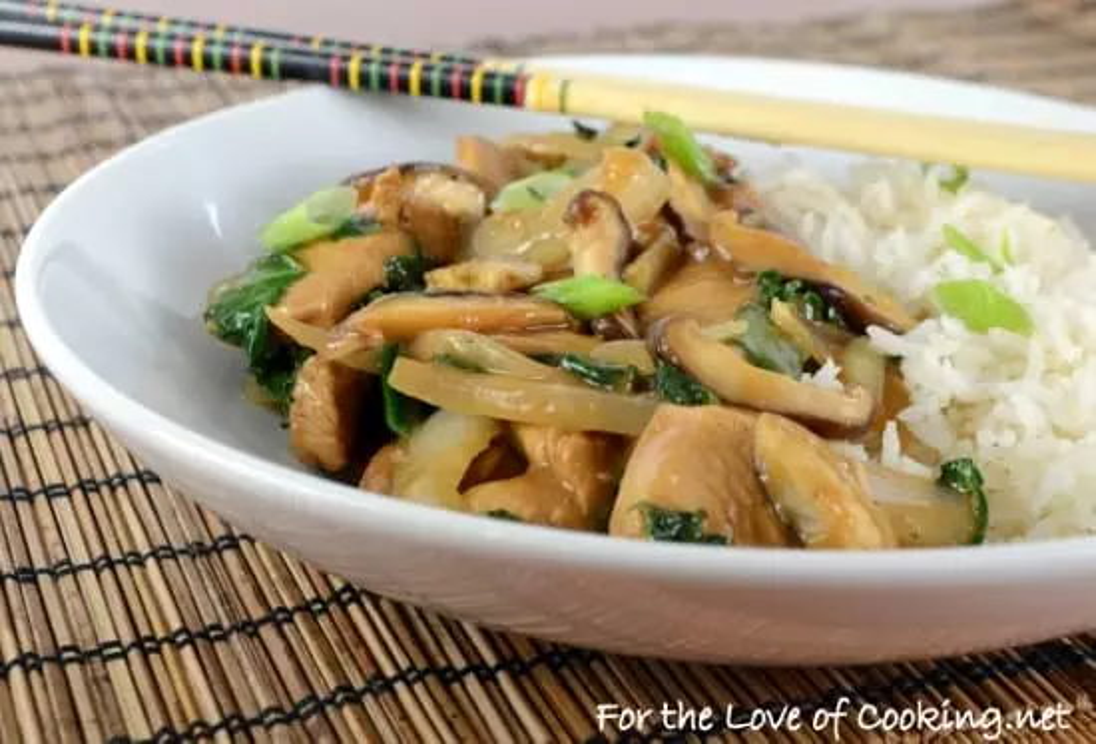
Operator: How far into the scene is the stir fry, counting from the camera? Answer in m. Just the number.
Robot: 0.378
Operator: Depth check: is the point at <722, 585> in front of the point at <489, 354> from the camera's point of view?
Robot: Yes.
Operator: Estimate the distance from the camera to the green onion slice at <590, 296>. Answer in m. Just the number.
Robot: 0.383
